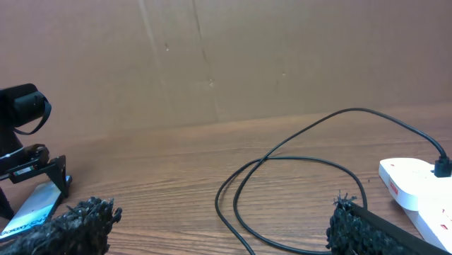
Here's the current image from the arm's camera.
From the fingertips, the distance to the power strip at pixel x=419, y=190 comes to 27.7cm.
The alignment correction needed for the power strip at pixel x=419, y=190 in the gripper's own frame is 22.1cm to the right and 10.1cm down.
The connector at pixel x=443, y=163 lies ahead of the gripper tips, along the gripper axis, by 14.0cm.
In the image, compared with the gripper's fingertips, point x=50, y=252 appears lower.
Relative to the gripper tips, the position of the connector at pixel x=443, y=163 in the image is higher.
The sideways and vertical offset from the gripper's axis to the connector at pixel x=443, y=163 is 24.0cm to the right and 7.0cm down.
